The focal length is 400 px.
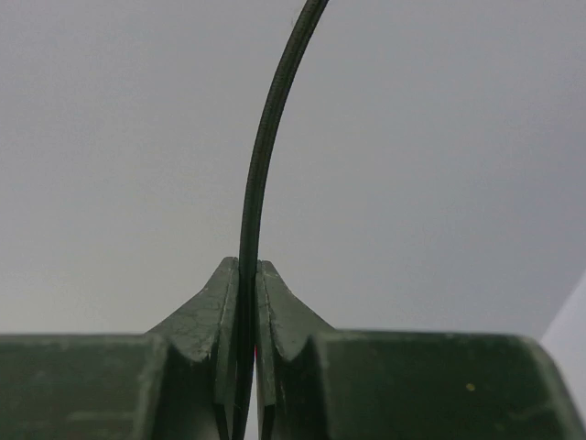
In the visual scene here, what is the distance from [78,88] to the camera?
500 millimetres

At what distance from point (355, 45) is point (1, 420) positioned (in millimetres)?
502

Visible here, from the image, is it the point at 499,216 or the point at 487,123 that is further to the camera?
the point at 499,216

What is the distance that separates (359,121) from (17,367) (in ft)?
1.65

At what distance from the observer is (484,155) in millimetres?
516

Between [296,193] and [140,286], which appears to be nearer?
[296,193]

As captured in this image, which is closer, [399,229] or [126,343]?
[126,343]

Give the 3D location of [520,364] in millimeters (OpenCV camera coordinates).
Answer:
(18, 12, 34)

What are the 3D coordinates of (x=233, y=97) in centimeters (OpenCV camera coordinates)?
(-7.5, -15.3, 49.1)

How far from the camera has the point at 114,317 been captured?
2.089 feet

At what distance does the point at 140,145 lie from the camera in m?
0.52

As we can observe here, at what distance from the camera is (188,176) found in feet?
1.75

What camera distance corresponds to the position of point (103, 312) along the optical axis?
633mm

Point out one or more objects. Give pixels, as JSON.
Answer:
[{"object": "thin black cable", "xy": [263, 156]}]

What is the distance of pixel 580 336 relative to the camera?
55.6 cm

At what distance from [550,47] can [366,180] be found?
25.3 cm

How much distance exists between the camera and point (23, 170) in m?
0.55
